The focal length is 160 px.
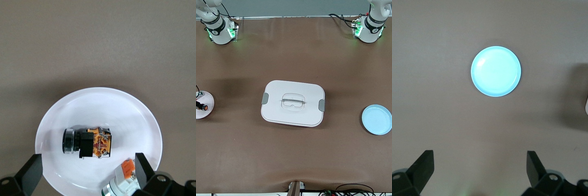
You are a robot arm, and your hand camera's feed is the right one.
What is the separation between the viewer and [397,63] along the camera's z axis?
0.617 m

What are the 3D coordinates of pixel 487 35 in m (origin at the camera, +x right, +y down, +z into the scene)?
(-0.010, -0.231, 0.584)

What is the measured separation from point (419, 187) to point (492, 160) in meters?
0.580

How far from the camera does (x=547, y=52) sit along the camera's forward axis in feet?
1.916

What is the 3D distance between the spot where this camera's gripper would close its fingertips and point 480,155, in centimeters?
53.3

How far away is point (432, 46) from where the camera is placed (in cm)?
60.0

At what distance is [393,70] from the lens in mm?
623

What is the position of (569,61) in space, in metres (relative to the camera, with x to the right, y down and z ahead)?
(0.296, -0.137, 0.585)

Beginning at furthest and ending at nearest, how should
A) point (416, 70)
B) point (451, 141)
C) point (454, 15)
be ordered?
point (451, 141) → point (416, 70) → point (454, 15)

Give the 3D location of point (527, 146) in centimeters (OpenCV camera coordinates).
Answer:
(15.4, 20.1, 64.8)

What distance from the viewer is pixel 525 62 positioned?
593 millimetres

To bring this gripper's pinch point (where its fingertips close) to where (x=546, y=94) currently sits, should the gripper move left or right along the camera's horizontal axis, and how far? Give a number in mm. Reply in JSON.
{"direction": "right", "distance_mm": 227}

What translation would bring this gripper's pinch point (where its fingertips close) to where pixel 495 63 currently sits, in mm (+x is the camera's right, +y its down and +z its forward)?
(32, -192, 428)

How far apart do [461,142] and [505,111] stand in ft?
0.730

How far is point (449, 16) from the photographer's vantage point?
0.580 meters

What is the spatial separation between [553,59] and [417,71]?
1.724 ft

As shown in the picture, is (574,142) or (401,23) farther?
(574,142)

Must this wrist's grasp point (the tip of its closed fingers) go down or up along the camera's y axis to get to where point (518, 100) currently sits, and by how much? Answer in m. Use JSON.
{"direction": "up", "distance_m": 0.054}

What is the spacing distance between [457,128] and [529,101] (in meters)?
0.308

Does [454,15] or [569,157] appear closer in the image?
[454,15]

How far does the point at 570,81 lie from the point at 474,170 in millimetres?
537

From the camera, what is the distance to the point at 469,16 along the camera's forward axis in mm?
577

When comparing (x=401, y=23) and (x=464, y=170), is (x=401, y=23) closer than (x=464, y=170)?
Yes

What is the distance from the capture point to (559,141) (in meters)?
0.638

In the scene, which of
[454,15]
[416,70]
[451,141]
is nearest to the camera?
[454,15]

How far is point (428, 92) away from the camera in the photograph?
631 millimetres

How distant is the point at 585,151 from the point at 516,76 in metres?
0.419
